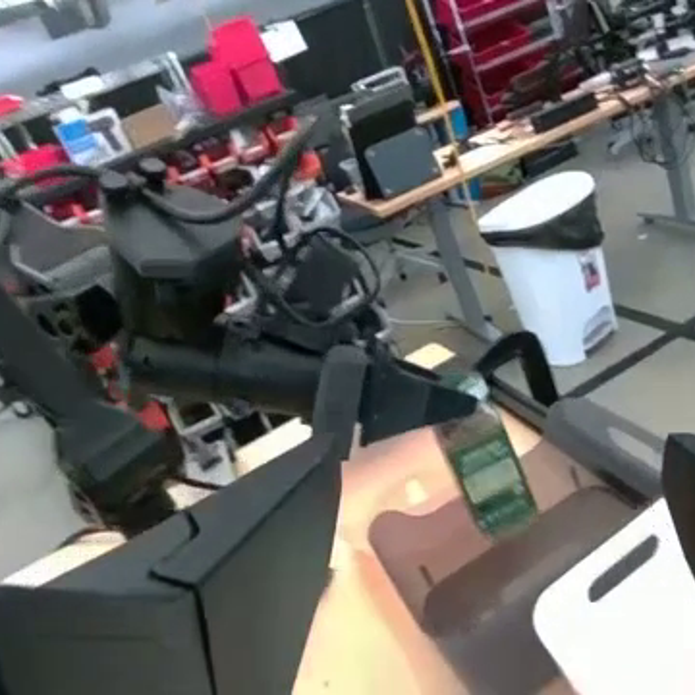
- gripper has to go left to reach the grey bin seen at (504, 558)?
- no
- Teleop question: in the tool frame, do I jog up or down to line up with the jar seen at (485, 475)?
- down
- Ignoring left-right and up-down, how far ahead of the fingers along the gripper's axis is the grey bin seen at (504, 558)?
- 296 millimeters
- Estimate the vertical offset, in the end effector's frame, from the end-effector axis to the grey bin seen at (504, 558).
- 260 millimeters down
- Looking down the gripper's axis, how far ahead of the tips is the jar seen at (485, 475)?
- 253 millimeters
